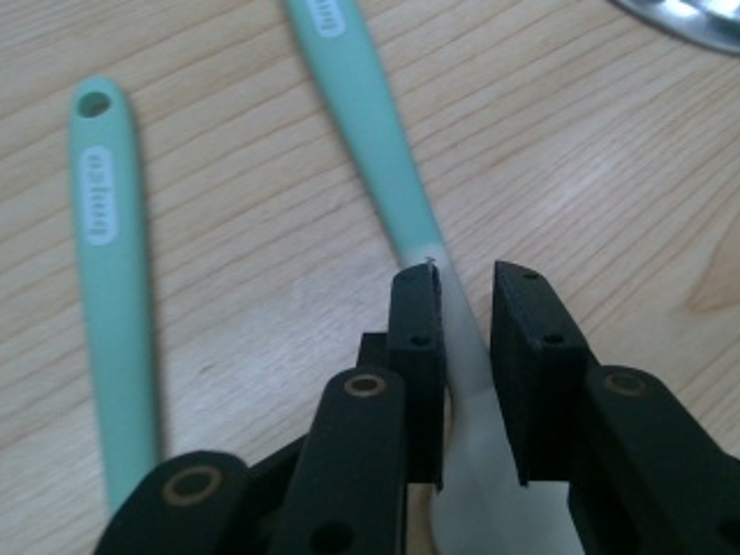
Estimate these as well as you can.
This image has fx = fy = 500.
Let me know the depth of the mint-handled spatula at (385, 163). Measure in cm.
12.0 centimeters or so.
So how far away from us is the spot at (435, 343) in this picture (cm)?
Around 7.3 centimeters.
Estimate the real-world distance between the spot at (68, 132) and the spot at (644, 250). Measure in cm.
It comes to 14.6 centimeters.
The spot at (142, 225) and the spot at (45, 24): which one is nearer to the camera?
That would be the spot at (142, 225).
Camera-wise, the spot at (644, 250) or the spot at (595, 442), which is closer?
The spot at (595, 442) is the nearer one.
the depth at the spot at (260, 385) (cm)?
The spot at (260, 385) sits about 11.3 centimeters away.
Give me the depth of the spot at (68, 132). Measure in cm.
Looks like 13.2 centimeters.
